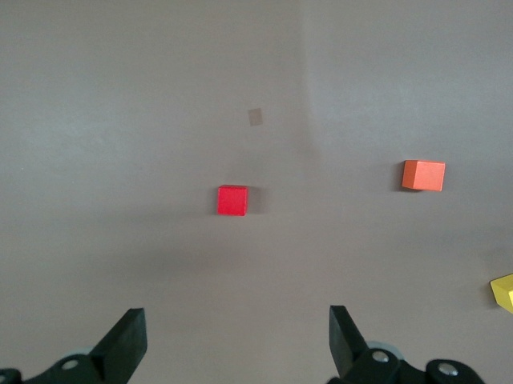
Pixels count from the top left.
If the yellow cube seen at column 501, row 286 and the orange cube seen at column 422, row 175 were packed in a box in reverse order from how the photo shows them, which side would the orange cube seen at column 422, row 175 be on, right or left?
right
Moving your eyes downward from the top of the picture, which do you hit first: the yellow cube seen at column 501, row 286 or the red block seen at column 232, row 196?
the red block
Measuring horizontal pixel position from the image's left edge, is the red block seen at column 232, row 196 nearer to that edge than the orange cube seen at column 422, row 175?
yes
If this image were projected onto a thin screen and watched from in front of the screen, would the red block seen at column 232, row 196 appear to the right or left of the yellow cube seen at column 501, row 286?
left
